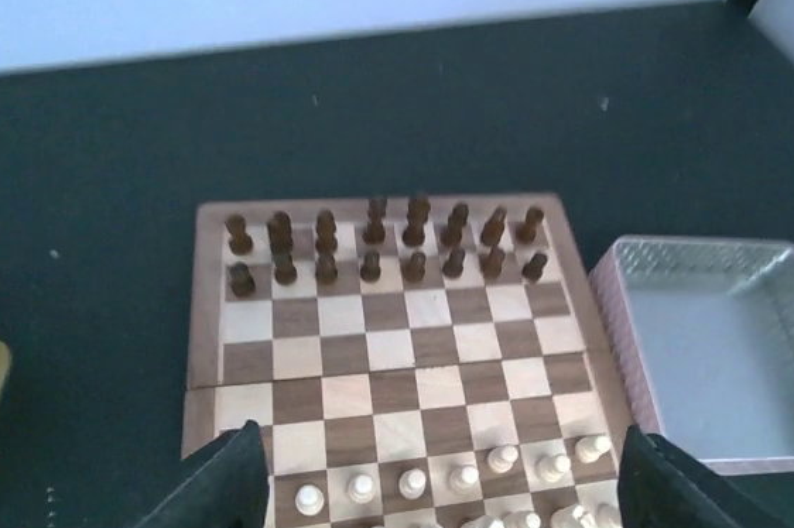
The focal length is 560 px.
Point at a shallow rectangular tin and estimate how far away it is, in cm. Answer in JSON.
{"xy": [739, 366], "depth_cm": 44.1}
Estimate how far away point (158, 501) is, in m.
0.065
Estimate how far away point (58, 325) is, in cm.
37.1
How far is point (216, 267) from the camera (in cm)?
38.5
